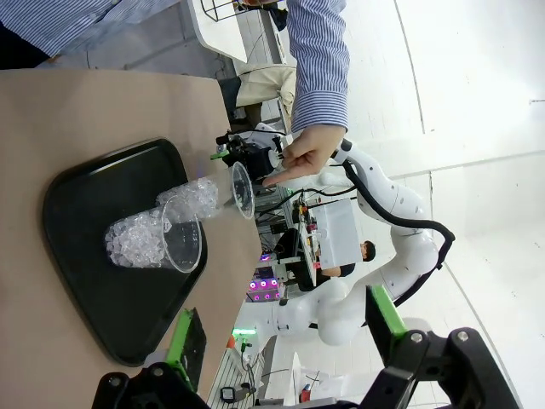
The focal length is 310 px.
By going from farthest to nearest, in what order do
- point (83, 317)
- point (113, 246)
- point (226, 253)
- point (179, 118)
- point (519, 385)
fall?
point (519, 385), point (226, 253), point (179, 118), point (113, 246), point (83, 317)

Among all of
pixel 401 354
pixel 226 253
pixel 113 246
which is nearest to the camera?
pixel 401 354

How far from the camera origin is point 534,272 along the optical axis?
8.762 feet

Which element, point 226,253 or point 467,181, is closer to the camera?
point 226,253

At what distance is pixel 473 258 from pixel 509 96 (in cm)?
224.4

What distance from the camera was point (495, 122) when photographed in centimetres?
321.6

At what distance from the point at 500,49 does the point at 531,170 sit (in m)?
1.74

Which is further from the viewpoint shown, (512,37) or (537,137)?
(537,137)

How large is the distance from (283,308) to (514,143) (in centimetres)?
414.1

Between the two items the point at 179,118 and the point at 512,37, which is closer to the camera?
the point at 179,118

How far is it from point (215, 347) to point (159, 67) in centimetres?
223.1

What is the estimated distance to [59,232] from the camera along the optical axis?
0.28 metres

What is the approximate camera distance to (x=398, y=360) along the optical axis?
0.302ft

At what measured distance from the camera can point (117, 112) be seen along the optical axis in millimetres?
399

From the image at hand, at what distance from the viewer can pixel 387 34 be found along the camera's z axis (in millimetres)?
3183

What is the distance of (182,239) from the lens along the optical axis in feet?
1.27

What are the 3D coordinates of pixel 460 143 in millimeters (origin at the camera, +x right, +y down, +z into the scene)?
(2369, -1024, 3468)

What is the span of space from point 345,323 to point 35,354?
779 mm

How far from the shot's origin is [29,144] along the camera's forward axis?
24.5 centimetres

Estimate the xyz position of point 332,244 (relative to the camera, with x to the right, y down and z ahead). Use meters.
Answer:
(0.478, 0.204, 2.745)

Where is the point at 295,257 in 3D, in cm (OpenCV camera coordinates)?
(15.2, 34.0, 286.7)

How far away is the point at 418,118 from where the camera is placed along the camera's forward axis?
350.1 centimetres

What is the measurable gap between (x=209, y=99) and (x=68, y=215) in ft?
1.88
